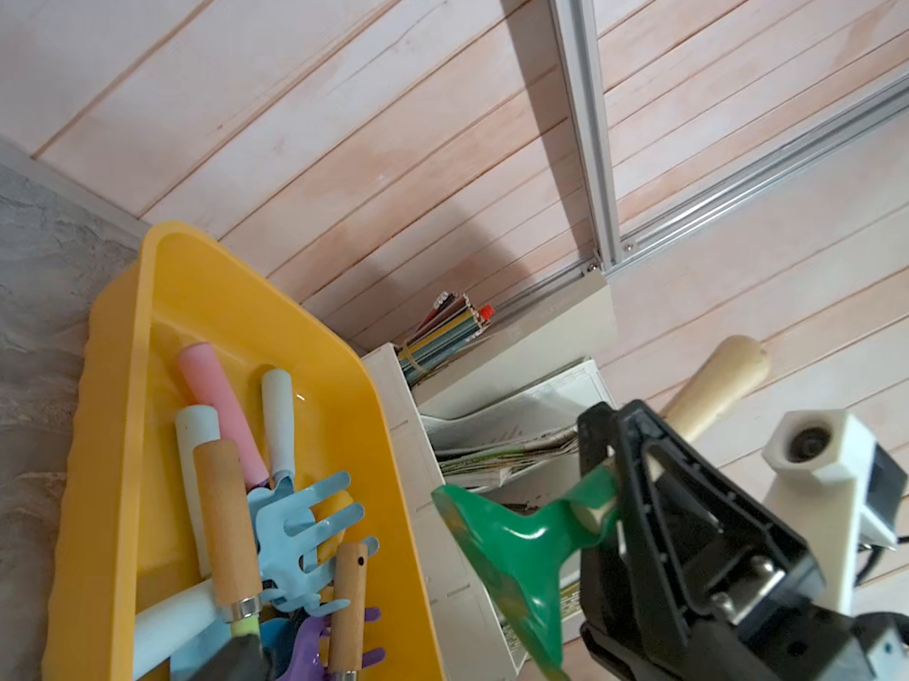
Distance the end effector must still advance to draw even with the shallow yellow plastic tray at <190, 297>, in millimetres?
Close to 265 millimetres.

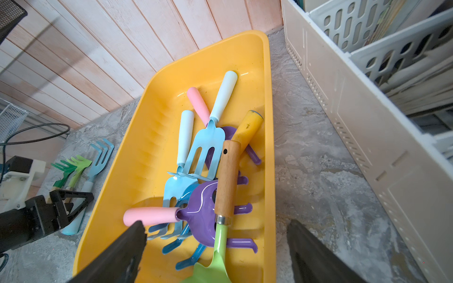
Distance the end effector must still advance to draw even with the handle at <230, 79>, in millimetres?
Close to 239 millimetres.

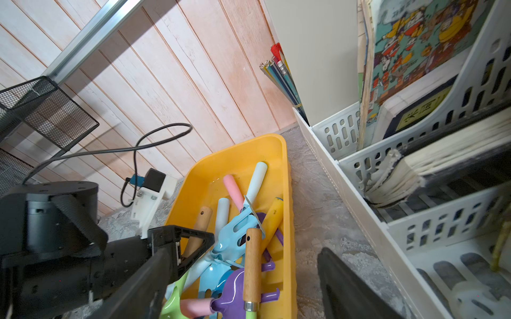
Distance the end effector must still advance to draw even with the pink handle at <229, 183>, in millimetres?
Close to 268 millimetres.

